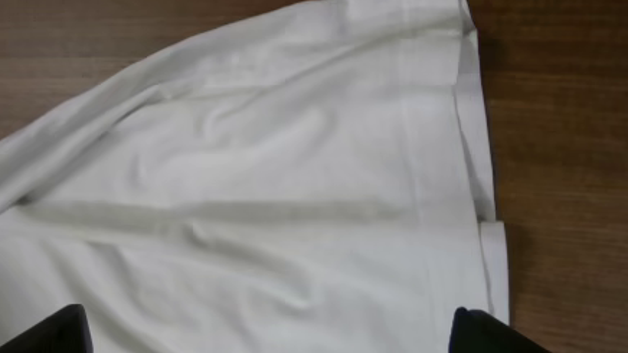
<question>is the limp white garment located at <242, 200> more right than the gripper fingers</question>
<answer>no</answer>
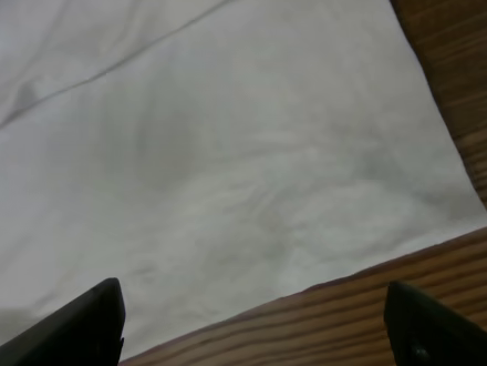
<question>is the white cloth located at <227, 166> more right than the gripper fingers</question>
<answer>no</answer>
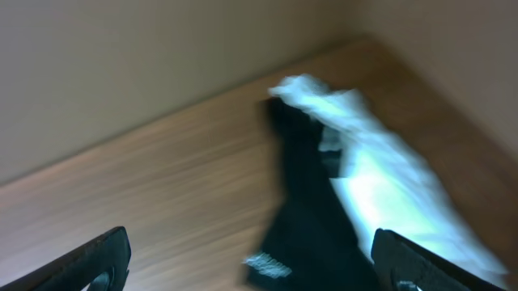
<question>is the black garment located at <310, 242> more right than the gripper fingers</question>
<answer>yes</answer>
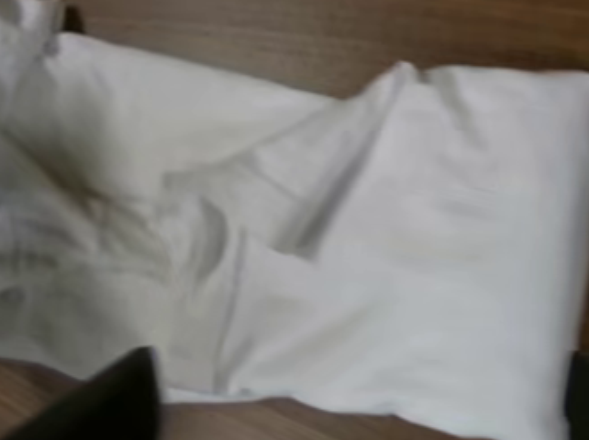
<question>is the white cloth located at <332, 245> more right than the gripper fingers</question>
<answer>no</answer>
